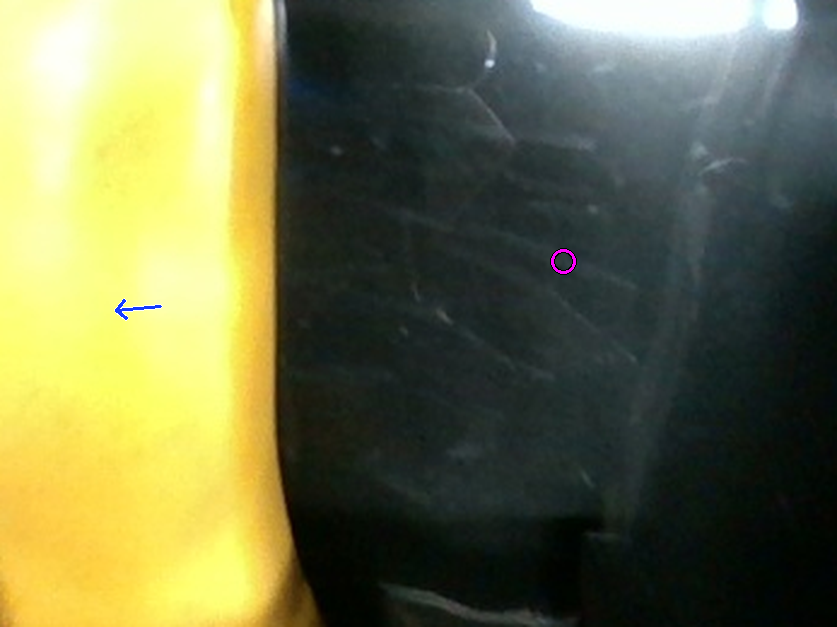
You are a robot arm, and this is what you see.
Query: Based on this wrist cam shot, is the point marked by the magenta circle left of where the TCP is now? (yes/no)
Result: no
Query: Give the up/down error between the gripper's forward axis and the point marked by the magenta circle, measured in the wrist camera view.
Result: 62 mm up relative to the gripper axis.
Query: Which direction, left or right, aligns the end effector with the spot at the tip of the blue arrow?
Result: I'm going with left.
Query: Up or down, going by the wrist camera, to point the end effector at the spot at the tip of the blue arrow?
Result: Head up to aim at the spot at the tip of the blue arrow.
